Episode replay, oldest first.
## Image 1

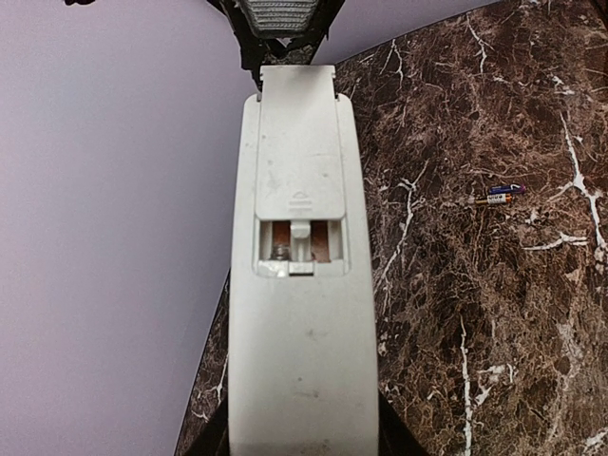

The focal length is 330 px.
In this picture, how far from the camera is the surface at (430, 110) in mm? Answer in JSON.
{"result_mm": 448}
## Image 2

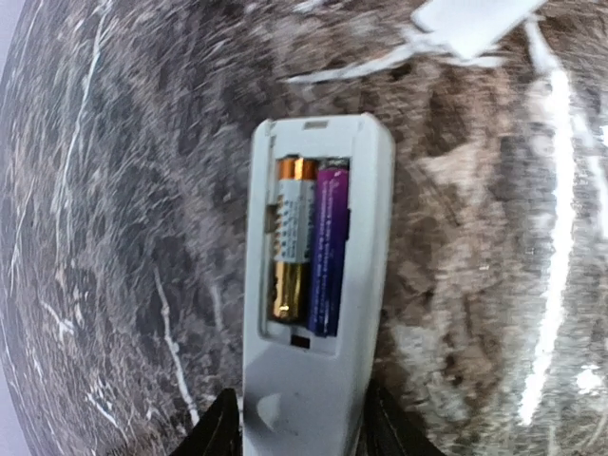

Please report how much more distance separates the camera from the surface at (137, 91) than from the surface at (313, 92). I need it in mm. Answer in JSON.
{"result_mm": 42}
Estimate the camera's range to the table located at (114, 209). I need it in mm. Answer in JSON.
{"result_mm": 151}
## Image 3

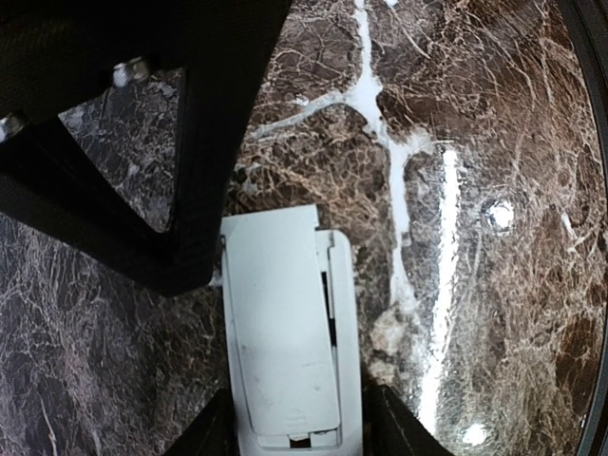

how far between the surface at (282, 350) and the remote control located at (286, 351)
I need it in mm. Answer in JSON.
{"result_mm": 1}
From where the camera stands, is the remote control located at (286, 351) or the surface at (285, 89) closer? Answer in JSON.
{"result": "remote control located at (286, 351)"}
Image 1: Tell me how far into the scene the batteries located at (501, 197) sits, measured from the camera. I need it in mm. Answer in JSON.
{"result_mm": 311}
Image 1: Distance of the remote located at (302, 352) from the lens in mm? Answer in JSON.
{"result_mm": 70}
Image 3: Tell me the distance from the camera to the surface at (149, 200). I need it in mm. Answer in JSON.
{"result_mm": 115}
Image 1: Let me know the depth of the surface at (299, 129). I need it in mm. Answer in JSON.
{"result_mm": 93}
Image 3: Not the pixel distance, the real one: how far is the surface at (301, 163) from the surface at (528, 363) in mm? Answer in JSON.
{"result_mm": 110}
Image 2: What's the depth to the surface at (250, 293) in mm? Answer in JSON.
{"result_mm": 89}
